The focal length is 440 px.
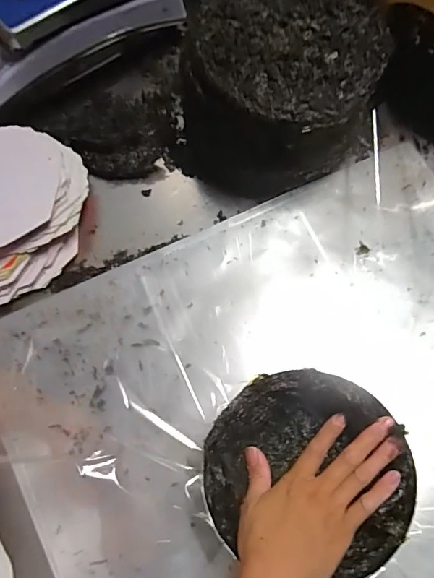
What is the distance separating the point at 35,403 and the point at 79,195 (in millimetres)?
236

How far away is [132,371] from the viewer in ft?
1.505

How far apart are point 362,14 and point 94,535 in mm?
605

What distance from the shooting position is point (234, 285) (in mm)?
502

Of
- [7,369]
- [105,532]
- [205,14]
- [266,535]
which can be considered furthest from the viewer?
[205,14]

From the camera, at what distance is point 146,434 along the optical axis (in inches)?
16.85

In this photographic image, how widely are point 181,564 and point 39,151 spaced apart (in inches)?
18.78

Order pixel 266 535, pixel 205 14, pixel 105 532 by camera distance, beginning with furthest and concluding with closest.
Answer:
pixel 205 14, pixel 105 532, pixel 266 535

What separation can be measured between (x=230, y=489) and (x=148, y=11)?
0.565 metres

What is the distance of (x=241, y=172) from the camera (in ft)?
1.768

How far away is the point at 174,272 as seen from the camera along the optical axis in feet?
1.679

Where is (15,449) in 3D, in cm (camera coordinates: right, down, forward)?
(-20.0, 16.3, 42.2)

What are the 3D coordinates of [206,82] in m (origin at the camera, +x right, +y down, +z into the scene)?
(-0.009, -0.202, 0.501)

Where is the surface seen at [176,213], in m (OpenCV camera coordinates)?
(-0.047, -0.081, 0.552)

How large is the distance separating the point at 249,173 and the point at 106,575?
448 millimetres

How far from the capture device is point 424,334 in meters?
0.470

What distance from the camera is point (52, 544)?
0.379 m

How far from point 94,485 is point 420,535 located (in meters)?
0.320

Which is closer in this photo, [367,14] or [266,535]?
[266,535]

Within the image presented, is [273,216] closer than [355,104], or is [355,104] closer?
[355,104]

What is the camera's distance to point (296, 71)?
19.60 inches

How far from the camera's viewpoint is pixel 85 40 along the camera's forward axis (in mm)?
576

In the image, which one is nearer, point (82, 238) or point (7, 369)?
point (7, 369)
